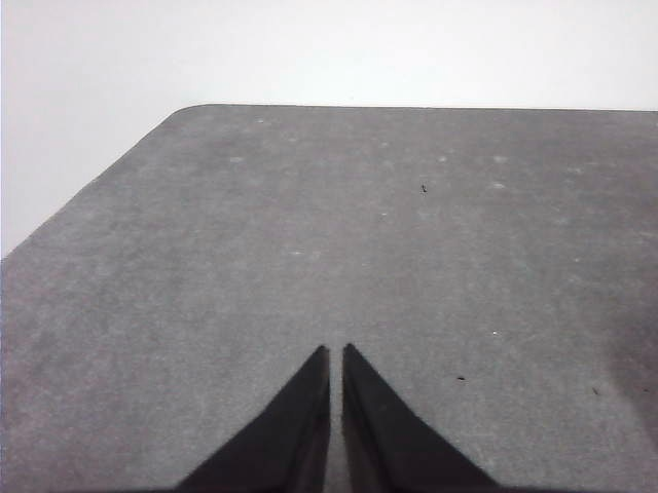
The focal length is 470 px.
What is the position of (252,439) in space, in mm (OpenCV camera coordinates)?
(-14, 32, 79)

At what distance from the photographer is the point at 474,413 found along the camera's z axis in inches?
9.81

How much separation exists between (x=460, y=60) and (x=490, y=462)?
0.585 metres

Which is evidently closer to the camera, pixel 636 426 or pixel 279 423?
pixel 279 423

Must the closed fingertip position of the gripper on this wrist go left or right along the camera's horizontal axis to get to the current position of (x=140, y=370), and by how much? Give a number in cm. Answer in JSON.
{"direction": "left", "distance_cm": 11.6}

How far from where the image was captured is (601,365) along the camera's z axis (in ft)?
0.910

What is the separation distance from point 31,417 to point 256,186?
0.291 metres

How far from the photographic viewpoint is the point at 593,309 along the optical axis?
1.046 ft

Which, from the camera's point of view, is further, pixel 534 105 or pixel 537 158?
pixel 534 105

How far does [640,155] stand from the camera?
0.548 m

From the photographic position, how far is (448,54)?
2.174 ft

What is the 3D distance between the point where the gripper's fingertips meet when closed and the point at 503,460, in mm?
150

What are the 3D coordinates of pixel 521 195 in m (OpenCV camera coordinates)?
(0.182, -0.051, 0.462)

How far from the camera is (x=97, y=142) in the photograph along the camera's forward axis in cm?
74.8

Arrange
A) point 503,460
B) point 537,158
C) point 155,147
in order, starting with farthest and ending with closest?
point 155,147 > point 537,158 > point 503,460

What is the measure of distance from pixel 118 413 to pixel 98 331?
7.3 cm

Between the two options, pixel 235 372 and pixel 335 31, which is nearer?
pixel 235 372

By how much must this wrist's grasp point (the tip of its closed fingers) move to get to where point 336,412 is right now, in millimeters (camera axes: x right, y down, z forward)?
(-1, 59, 127)

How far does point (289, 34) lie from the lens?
2.153ft

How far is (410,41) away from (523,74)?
171 millimetres

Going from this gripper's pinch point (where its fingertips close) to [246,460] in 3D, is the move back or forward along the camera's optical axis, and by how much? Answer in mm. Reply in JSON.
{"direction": "back", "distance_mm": 50}

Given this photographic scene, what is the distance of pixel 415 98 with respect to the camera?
69.5cm

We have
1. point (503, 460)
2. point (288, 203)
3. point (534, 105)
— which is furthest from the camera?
point (534, 105)

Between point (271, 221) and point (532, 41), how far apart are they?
1.570ft

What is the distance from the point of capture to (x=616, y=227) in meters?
0.411

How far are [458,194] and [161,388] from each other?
1.066 ft

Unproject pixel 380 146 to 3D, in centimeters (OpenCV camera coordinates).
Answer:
(5.5, -12.5, 57.7)
